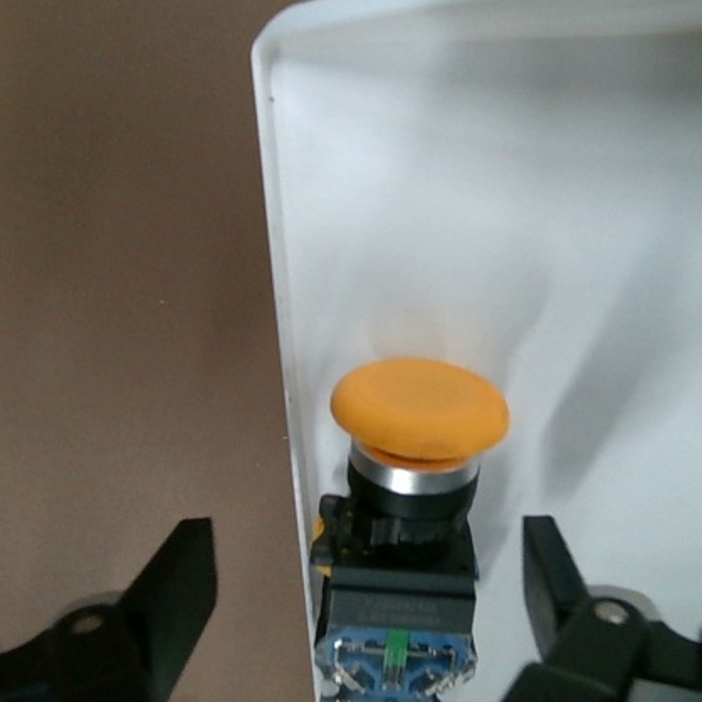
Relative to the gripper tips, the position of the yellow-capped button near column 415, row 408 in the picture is higher.
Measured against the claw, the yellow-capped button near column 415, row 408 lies right.
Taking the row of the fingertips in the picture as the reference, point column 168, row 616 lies below it.
